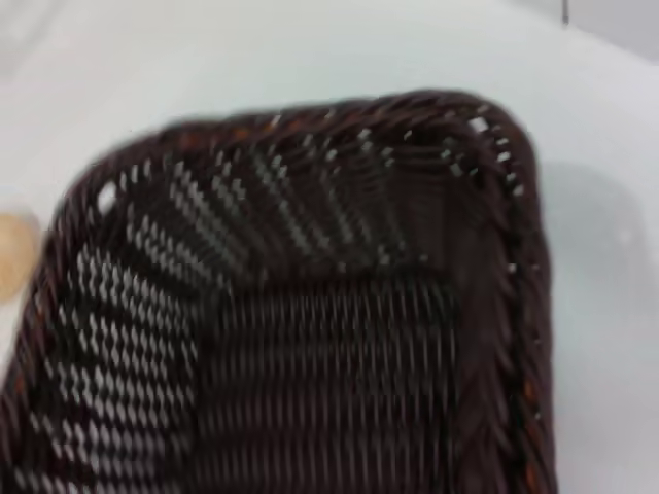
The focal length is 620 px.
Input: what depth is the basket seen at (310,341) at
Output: 0.326 meters
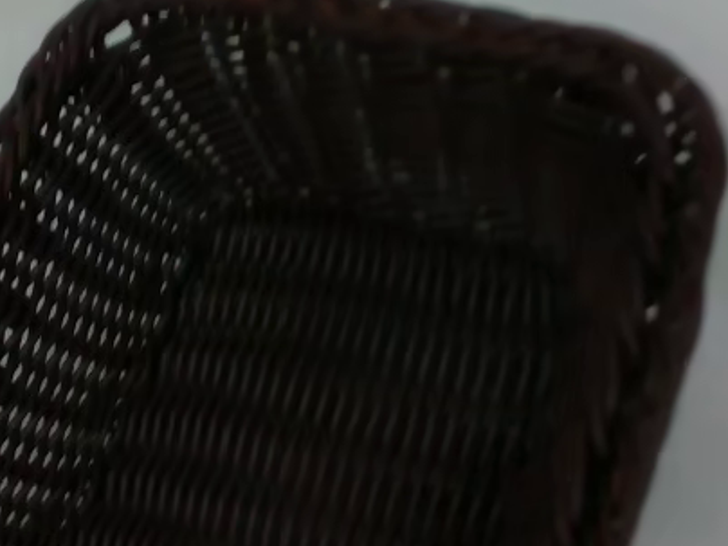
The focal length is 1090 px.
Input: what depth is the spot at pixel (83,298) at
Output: 0.382 meters
